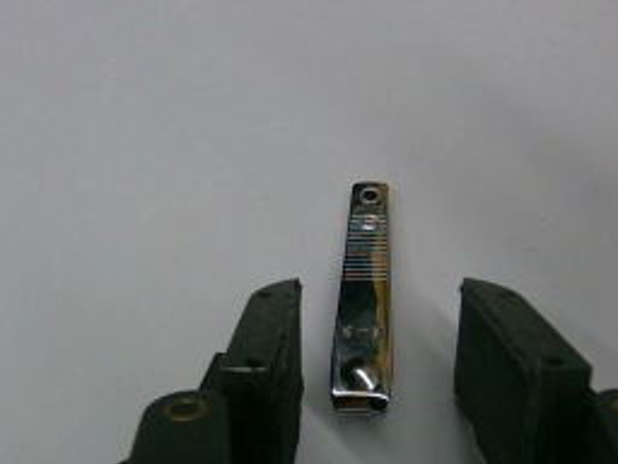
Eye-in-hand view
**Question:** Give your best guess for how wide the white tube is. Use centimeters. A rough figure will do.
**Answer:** white tube not found

